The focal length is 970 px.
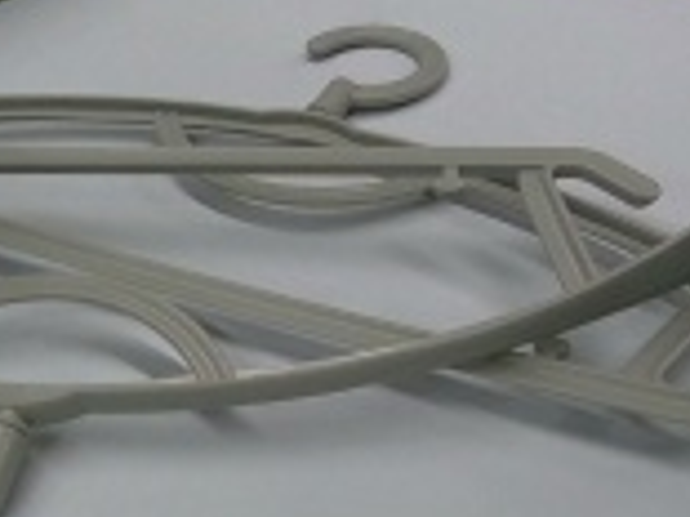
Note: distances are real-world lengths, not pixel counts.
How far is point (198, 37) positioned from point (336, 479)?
0.837 feet

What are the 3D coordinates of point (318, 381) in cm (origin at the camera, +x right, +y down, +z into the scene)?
(-0.7, 3.4, 26.4)

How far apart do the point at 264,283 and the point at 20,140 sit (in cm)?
13.8

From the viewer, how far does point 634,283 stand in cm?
27.3

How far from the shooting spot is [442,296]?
304 millimetres

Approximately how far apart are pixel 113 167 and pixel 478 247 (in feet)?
0.439

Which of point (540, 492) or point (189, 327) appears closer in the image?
point (540, 492)

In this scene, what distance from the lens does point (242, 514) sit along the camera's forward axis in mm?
245

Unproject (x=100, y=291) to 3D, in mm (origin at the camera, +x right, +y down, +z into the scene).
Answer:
(-78, 11, 305)

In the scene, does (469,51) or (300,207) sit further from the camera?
(469,51)

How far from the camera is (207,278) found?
307 millimetres

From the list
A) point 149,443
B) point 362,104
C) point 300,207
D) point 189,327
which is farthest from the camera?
point 362,104

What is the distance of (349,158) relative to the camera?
1.125 ft

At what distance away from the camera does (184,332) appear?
0.941ft

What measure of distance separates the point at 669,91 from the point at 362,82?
12.0 cm

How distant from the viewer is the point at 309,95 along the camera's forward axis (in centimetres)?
40.0

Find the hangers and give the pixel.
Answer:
(300, 256)

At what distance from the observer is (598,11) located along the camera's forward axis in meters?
0.436
